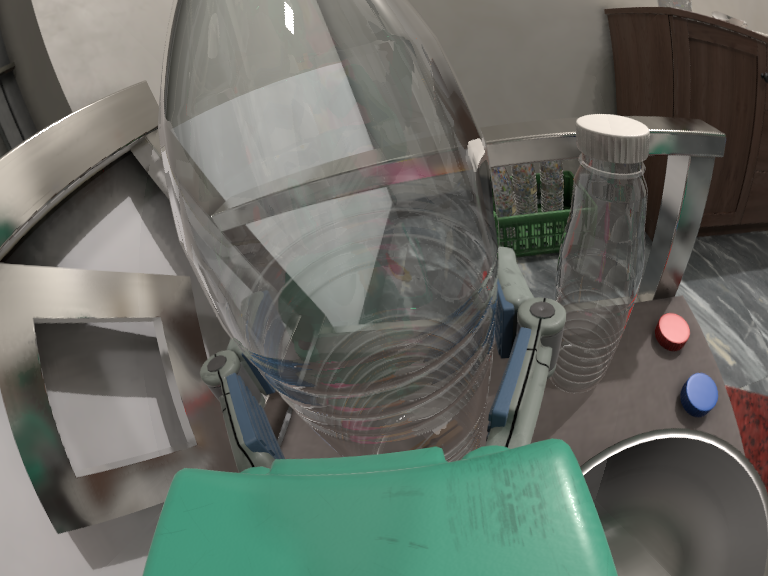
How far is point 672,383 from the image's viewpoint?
20.9cm

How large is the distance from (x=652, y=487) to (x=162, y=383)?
511 millimetres

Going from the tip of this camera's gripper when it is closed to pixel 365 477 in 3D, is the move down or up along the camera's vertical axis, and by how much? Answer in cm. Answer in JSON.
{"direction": "down", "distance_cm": 2.3}

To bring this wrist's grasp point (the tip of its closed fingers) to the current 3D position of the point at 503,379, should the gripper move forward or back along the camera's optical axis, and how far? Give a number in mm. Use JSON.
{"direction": "back", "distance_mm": 57}

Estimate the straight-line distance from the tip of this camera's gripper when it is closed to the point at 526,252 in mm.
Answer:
987

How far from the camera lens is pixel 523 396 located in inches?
2.44

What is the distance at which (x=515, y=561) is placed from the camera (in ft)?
0.08

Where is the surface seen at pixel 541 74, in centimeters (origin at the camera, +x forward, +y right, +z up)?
(86.2, 58.0, 78.6)

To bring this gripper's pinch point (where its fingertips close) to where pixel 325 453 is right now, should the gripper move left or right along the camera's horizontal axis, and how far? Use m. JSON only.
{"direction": "left", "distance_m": 0.058}

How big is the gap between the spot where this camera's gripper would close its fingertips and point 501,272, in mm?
51

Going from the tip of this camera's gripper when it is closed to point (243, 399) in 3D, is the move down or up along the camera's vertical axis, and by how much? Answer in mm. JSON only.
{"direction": "down", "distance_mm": 26}

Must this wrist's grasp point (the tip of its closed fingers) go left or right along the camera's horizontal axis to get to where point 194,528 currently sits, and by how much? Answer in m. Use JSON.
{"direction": "left", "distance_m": 0.027}

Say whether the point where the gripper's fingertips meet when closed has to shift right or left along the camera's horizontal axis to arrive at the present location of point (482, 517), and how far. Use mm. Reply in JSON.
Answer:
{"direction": "right", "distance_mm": 16}

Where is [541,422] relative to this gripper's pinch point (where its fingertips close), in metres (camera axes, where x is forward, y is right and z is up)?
(0.120, 0.149, -0.120)

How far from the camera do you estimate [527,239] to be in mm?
1040

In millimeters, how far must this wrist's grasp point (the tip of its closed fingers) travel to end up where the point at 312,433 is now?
255

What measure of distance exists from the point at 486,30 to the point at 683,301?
1.06 meters

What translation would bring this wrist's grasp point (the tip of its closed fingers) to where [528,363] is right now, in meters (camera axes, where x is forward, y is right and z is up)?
(-0.058, 0.038, -0.013)

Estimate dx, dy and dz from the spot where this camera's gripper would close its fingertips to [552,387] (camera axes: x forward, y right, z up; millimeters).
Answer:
(139, 168, -92)
